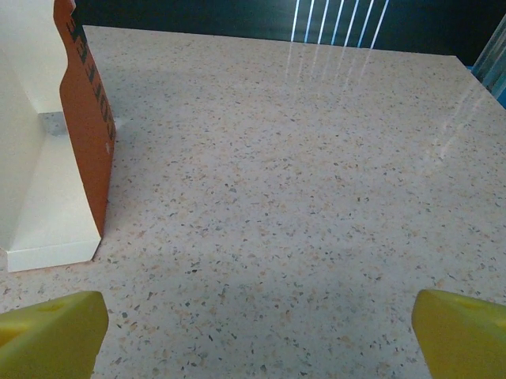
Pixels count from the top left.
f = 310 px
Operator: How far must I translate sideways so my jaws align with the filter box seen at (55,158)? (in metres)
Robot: 0.15 to the left
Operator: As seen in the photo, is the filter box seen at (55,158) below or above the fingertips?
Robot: above
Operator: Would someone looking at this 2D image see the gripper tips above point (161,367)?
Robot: yes
